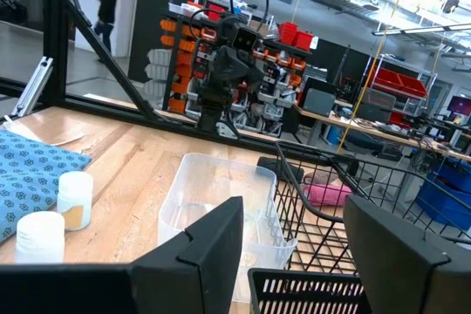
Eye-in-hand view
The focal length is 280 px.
Query: How far forward until the jaws are level with the cloth at (26, 164) (centimetres)? Leave out the unit.
Result: 24.4
Query: Is the cloth at (26, 164) found on the right side of the jaws from the camera's view? (Y/N)
Result: N
